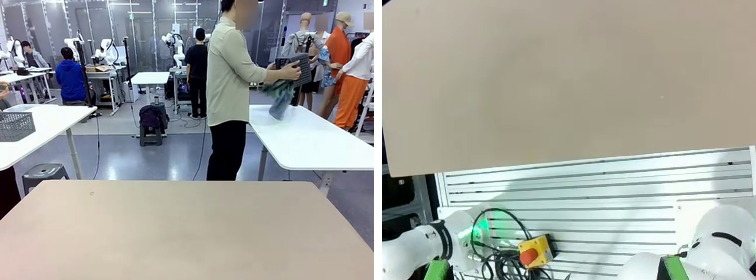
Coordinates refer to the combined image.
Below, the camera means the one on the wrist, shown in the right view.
**Tell me how wide the red stop button at pixel x=534, y=248 is. Report lengths in centimeters.**
8.8

**Is it the table at pixel x=592, y=35 or the red stop button at pixel x=534, y=248 that's closer to the camera?**
table

